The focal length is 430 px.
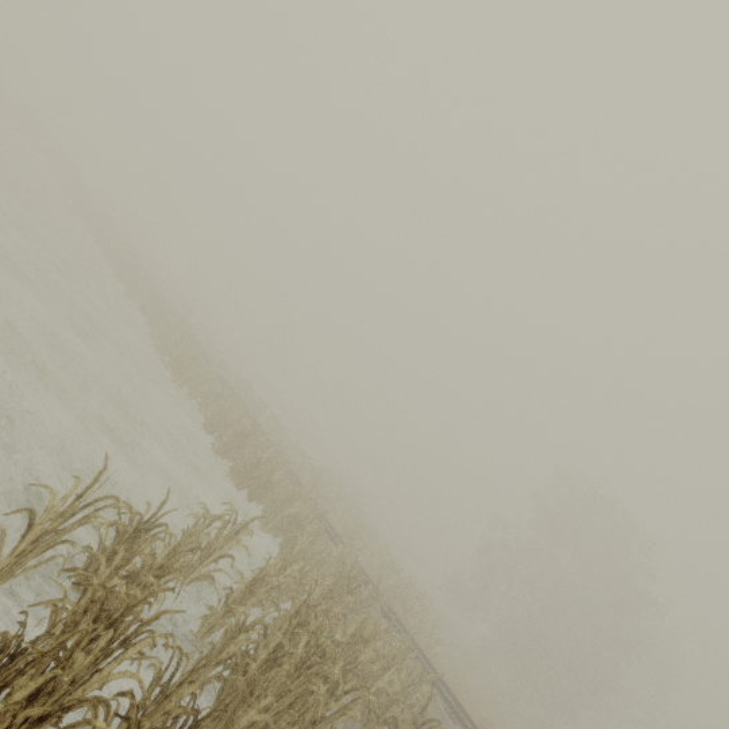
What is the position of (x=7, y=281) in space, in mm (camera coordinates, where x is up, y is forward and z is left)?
(2404, 12388, 10301)

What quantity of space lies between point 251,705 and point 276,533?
9.45 metres

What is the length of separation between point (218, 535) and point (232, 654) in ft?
7.62

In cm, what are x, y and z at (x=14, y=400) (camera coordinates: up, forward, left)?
(-65, 800, 649)

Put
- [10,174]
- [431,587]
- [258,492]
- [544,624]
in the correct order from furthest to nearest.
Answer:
1. [431,587]
2. [544,624]
3. [10,174]
4. [258,492]

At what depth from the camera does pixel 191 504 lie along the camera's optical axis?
1113 centimetres

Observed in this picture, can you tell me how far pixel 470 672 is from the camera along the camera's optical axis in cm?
2616

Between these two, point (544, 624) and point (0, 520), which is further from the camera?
point (544, 624)

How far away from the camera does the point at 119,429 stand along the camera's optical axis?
10965 mm

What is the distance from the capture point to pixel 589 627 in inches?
1357

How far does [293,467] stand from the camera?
24615mm

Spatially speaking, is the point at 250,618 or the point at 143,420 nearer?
the point at 250,618

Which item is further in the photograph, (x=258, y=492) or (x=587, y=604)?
(x=587, y=604)

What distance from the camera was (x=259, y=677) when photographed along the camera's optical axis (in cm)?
548

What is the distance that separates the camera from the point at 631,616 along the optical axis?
33473mm

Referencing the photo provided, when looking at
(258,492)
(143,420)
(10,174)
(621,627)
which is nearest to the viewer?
(143,420)

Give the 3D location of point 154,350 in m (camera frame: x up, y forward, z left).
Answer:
(0.75, 22.21, 10.83)
